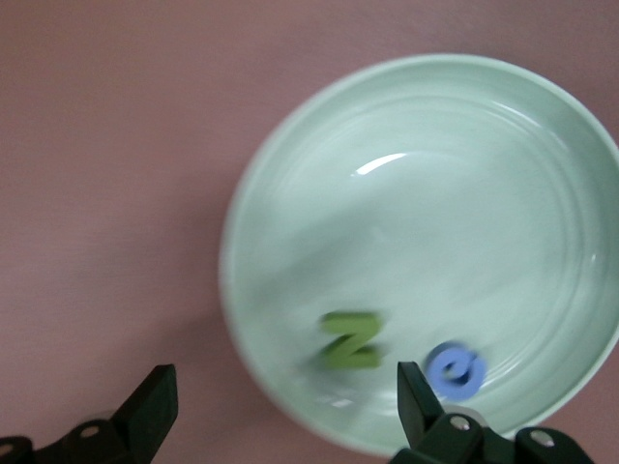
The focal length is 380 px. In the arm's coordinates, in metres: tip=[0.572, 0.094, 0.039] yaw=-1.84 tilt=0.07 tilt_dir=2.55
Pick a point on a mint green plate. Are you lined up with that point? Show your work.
Mint green plate: pixel (319, 185)
Where the gripper would land: (292, 332)
Offset right in the picture ~ 0.015 m
Offset up in the picture ~ 0.079 m
Picture right, in the arm's axes = (cos(yaw), sin(yaw)) = (cos(-1.84), sin(-1.84)) = (-0.266, -0.964)
Picture up, in the arm's axes = (-sin(yaw), cos(yaw)) = (0.964, -0.266)
Move = offset right * picture right + offset up * picture up = 0.015 * (-0.266, -0.964) + 0.079 * (0.964, -0.266) = (0.072, -0.035) m
New position = tip + move = (0.572, 0.094) + (0.072, -0.035) = (0.644, 0.059) m
Length of the move = sqrt(0.072**2 + (-0.035)**2) = 0.080 m
Lined up (within 0.02 m)? 0.080 >= 0.02, so no
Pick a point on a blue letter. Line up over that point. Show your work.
Blue letter: pixel (456, 370)
Where the gripper would land: (292, 332)
Offset right in the picture ~ 0.088 m
Offset up in the picture ~ -0.021 m
Picture right, in the arm's axes = (cos(yaw), sin(yaw)) = (cos(-1.84), sin(-1.84)) = (-0.266, -0.964)
Picture up, in the arm's axes = (-sin(yaw), cos(yaw)) = (0.964, -0.266)
Move = offset right * picture right + offset up * picture up = 0.088 * (-0.266, -0.964) + (-0.021) * (0.964, -0.266) = (-0.044, -0.079) m
New position = tip + move = (0.572, 0.094) + (-0.044, -0.079) = (0.528, 0.015) m
Length of the move = sqrt((-0.044)**2 + (-0.079)**2) = 0.090 m
Lined up before the move (within 0.02 m)? 0.090 >= 0.02, so no
